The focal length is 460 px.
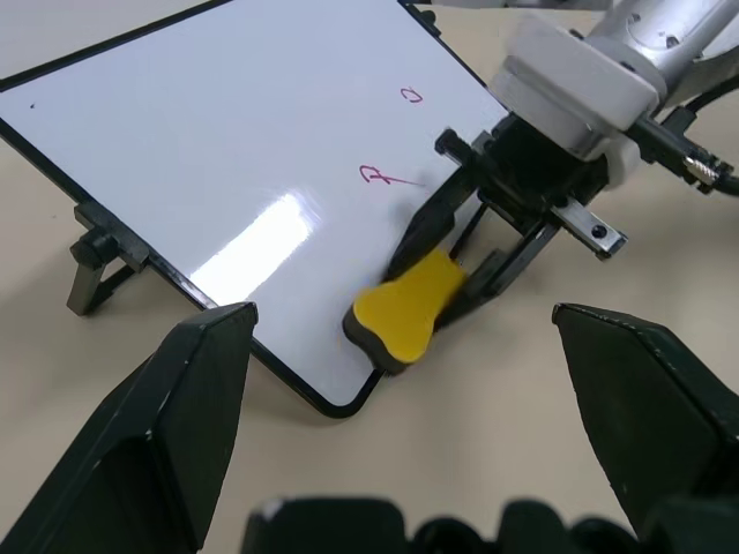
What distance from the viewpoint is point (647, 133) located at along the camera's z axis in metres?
0.15

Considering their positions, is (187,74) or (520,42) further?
(187,74)

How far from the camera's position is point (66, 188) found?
0.575 ft

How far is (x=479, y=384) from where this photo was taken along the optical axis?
0.21 m

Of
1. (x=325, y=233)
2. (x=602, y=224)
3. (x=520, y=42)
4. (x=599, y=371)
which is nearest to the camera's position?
(x=599, y=371)

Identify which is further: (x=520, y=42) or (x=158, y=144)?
(x=158, y=144)

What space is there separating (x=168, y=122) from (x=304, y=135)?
0.228 ft

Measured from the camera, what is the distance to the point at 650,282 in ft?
0.81

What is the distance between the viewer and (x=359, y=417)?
20.5 centimetres

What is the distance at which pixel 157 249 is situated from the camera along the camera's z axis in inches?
7.28

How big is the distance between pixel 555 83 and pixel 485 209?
14.6 centimetres

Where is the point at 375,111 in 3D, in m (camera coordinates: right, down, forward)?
(0.004, -0.105, 0.284)

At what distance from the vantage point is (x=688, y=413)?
63mm

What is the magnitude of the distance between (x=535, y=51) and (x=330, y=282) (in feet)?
0.42

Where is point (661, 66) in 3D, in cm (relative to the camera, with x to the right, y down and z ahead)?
(11.1, -8.1, 17.0)

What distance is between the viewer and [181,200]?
0.649 ft

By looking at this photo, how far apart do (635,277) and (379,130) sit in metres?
0.17

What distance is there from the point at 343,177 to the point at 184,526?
0.20 meters

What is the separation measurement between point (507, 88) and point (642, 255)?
157 mm

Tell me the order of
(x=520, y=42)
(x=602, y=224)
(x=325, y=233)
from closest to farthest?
(x=520, y=42) < (x=602, y=224) < (x=325, y=233)

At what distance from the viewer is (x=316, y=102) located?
0.856 feet

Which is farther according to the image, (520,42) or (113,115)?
(113,115)

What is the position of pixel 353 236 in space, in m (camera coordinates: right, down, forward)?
(-0.008, -0.023, 0.237)
